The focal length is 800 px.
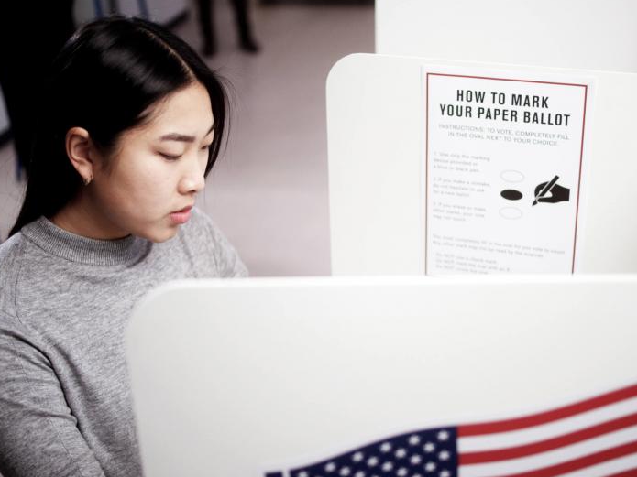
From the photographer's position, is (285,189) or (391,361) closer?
(391,361)

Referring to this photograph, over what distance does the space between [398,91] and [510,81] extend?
157 millimetres

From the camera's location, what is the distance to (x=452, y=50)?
137 centimetres

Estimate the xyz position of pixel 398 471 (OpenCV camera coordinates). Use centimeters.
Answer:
(7, 21, 71)

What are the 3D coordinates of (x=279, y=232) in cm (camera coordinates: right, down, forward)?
(-15, -2, 300)

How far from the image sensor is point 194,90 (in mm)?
1000

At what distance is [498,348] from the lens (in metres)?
0.66

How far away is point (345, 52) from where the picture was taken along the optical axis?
4732 mm

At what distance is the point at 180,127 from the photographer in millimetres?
966

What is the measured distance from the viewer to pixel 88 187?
3.57 feet

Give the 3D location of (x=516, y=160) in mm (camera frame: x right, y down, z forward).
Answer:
(263, -103, 1054)

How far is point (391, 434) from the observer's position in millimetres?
696

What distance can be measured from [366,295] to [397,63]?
1.73ft

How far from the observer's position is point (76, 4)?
4.03 m

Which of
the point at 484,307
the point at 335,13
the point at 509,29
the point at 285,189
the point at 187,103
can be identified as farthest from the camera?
the point at 335,13

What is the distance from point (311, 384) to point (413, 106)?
536 mm

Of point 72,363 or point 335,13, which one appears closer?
point 72,363

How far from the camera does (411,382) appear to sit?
26.6 inches

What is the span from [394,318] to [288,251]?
2219mm

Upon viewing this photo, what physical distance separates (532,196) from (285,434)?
0.54 metres

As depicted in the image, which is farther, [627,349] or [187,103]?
[187,103]

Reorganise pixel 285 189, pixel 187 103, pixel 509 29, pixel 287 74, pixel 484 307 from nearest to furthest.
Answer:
pixel 484 307 → pixel 187 103 → pixel 509 29 → pixel 285 189 → pixel 287 74

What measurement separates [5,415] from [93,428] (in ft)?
0.52
